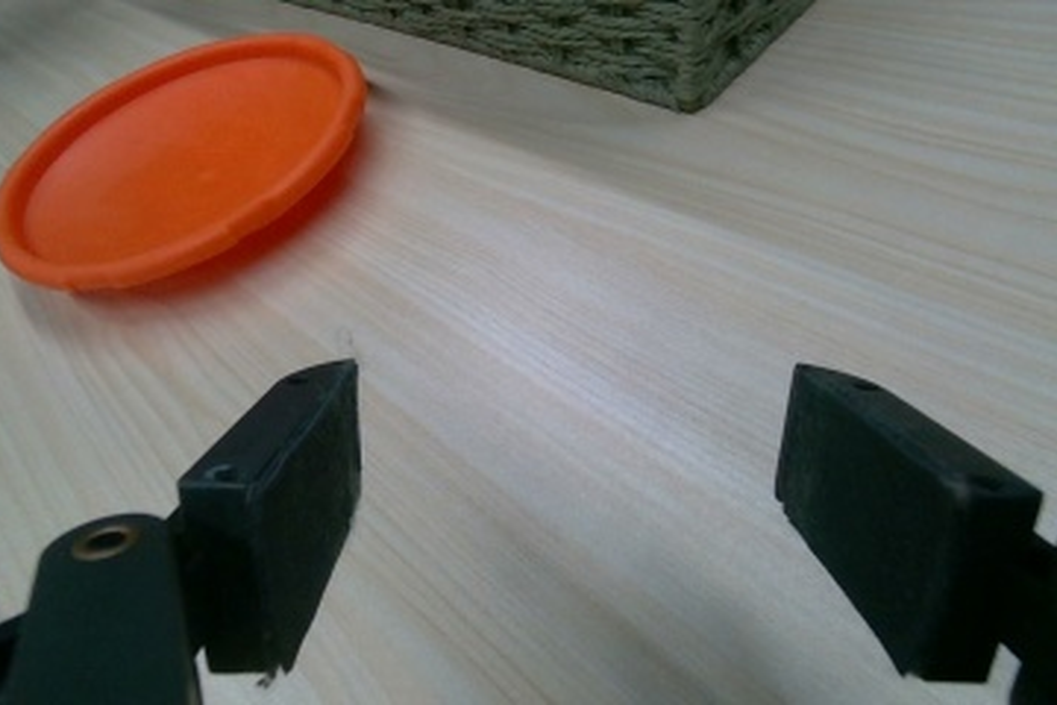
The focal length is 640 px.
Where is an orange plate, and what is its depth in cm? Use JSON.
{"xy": [186, 154], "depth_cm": 27.0}
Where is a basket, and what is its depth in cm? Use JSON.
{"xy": [588, 36], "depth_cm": 22.8}
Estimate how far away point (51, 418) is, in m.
0.203
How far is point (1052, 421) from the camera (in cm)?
13.6
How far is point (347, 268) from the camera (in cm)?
21.4
